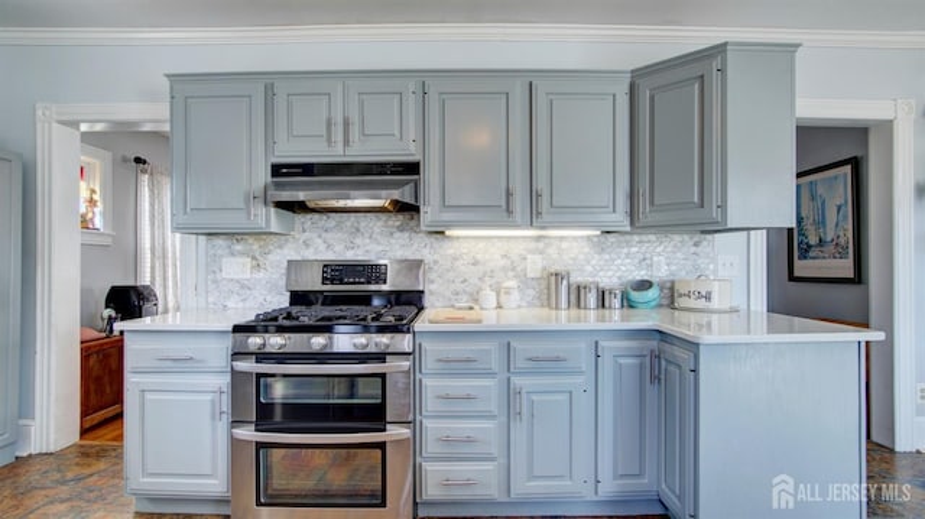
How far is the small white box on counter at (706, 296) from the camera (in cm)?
253.7
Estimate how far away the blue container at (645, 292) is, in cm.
267.8
